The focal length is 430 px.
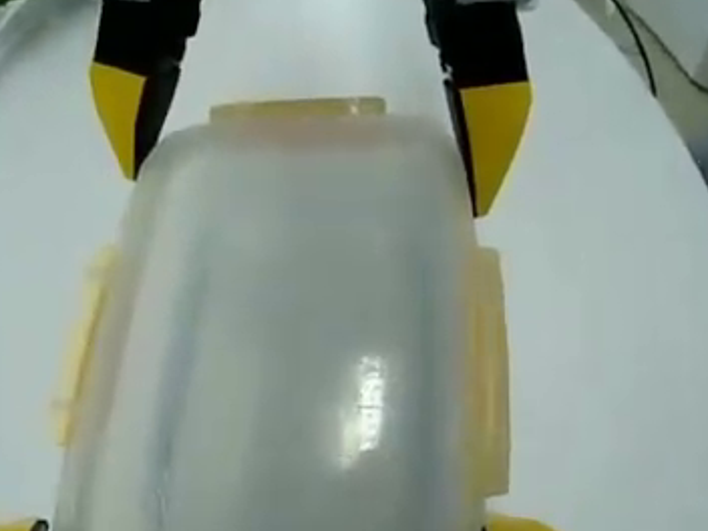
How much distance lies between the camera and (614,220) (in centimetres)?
20.7

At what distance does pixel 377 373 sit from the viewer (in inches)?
5.65

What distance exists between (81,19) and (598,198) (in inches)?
20.97

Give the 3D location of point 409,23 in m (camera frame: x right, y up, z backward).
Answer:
(0.053, 0.190, -0.297)

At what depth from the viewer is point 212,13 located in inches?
12.76

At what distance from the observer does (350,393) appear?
0.460 feet

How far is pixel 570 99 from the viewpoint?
0.840 ft

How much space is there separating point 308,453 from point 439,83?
0.231m

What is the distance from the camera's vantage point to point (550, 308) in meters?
0.182

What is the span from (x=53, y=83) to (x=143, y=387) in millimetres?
330

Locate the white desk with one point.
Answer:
(632, 304)

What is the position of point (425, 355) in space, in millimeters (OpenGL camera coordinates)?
(26, -30, -147)

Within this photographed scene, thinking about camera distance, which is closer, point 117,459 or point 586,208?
point 117,459

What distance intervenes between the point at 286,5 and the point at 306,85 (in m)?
0.131

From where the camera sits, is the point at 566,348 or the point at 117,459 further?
the point at 566,348

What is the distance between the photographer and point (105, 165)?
0.756 feet

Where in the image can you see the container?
(278, 415)

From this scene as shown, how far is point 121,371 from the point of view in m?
0.141

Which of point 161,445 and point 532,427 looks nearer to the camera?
point 161,445
